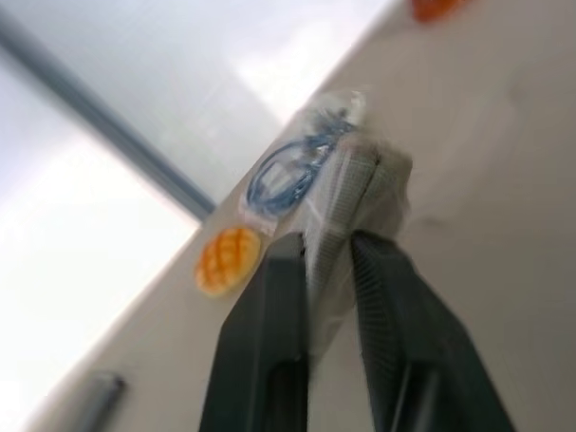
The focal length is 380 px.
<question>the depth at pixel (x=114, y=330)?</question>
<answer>Approximately 61.9 centimetres.</answer>
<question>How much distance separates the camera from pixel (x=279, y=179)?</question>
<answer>I'd estimate 52.1 centimetres.</answer>
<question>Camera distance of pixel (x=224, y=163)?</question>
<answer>About 86.5 centimetres.</answer>
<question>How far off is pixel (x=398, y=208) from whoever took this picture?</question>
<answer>That's 9.7 centimetres.</answer>
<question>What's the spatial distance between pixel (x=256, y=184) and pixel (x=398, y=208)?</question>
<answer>Just about 46.7 centimetres.</answer>
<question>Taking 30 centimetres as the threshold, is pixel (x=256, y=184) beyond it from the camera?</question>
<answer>yes</answer>
